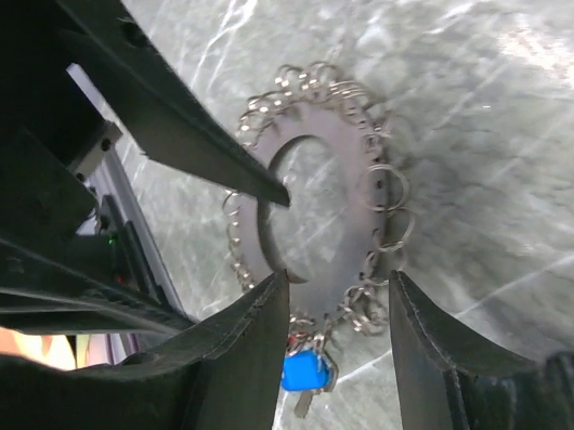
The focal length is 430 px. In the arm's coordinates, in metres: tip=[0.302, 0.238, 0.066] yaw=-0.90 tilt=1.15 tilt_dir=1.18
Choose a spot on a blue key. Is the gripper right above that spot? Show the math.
Blue key: at (304, 370)
Going straight down, the gripper lands at: (434, 274)
Error right in the picture ~ -0.086 m
Error up in the picture ~ -0.059 m
Picture right, in the arm's axes = (cos(yaw), sin(yaw)) = (cos(-0.90), sin(-0.90)) = (0.622, -0.783)
Picture up, in the arm's axes = (-sin(yaw), cos(yaw)) = (0.783, 0.622)
Move = error right * picture right + error up * picture up = -0.086 * (0.622, -0.783) + (-0.059) * (0.783, 0.622) = (-0.100, 0.031) m
Target = tip + move = (0.302, 0.238) + (-0.100, 0.031) = (0.202, 0.269) m
Distance to move = sqrt((-0.100)**2 + 0.031**2) = 0.105 m
Lined up (within 0.02 m)? 0.105 >= 0.02, so no
